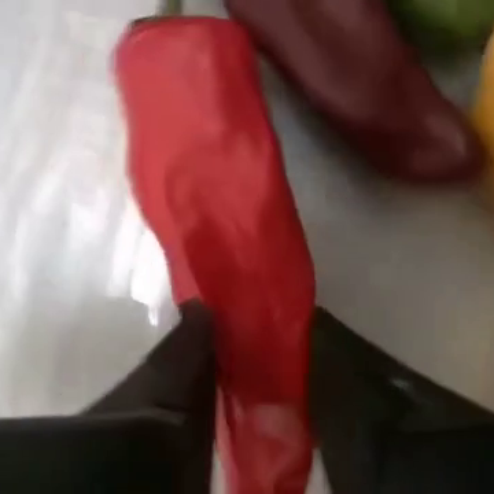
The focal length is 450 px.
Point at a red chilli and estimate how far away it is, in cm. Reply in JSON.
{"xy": [222, 261], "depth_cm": 9.6}
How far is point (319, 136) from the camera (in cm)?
13.4
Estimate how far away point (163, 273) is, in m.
0.135
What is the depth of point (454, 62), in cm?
13.1
